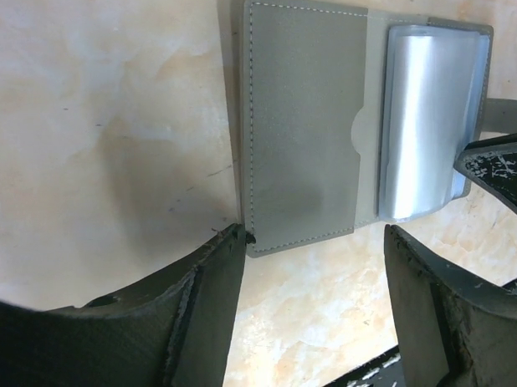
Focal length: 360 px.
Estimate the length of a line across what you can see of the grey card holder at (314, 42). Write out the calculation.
Actual span ≈ 10.7 cm
Edges: (339, 235), (369, 9)
Span in the image = √((369 - 339)² + (235 - 9)²) = 228 px
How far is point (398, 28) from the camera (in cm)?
16.7
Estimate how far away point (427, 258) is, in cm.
10.5
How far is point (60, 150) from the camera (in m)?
0.112
